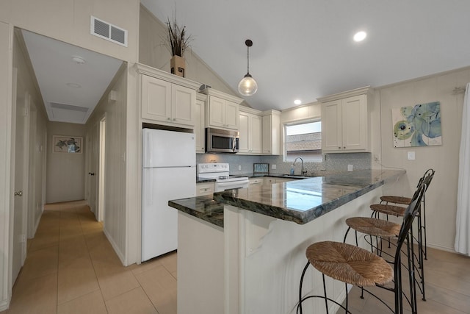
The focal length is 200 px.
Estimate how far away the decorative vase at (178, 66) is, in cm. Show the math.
Edges: (177, 55), (177, 75)
Actual size ≈ 29.1 cm
Size in pixels = 75 − 55 = 20 px
Distance from the camera = focal length × actual size / size in pixels = 200 × 29.1 / 20 = 291.0 cm
